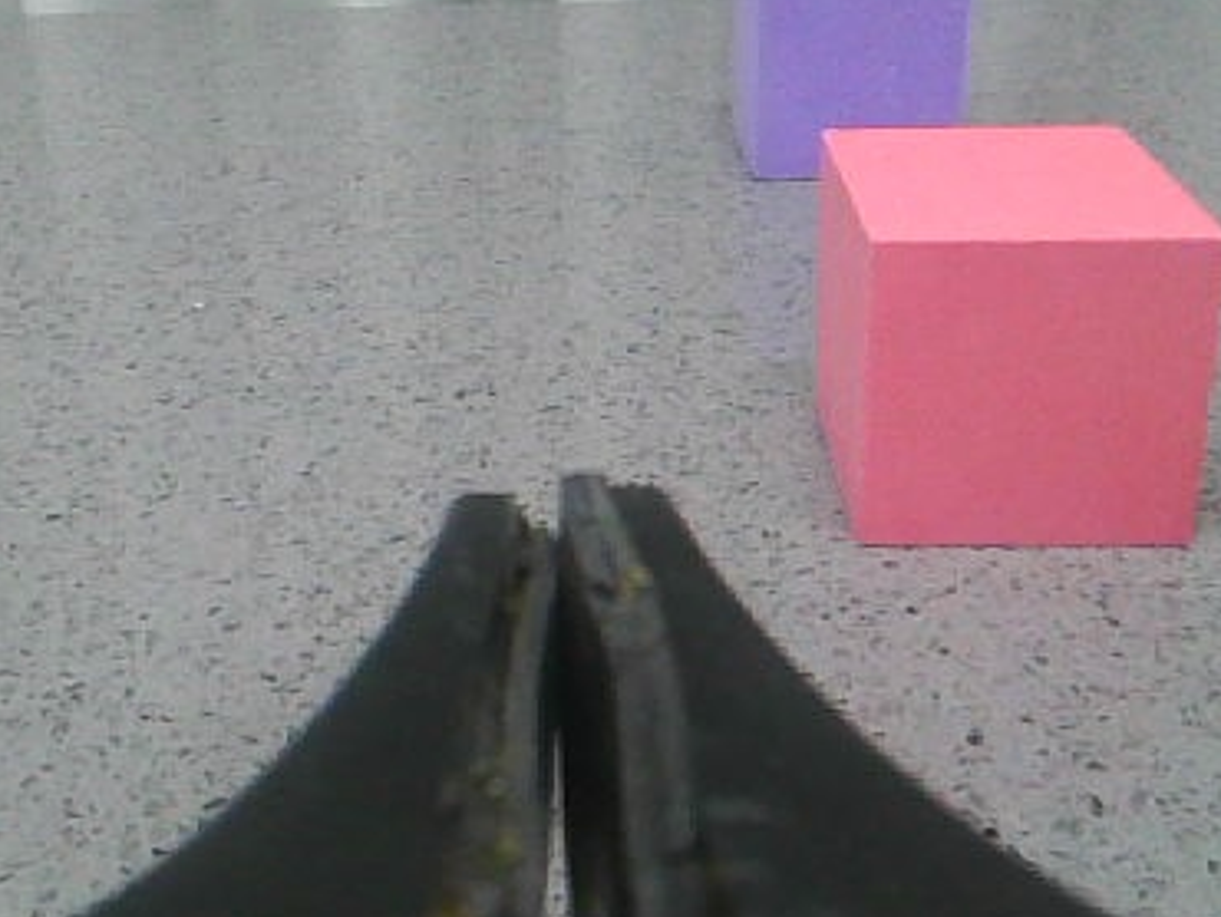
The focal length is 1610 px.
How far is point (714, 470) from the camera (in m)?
0.32
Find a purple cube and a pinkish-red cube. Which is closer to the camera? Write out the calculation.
Purple cube: at (853, 24), depth ≈ 46.4 cm
Pinkish-red cube: at (1021, 278), depth ≈ 27.7 cm
Depths: 27.7 < 46.4
Closer to the camera: pinkish-red cube
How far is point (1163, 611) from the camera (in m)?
0.28
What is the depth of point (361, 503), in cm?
31.6
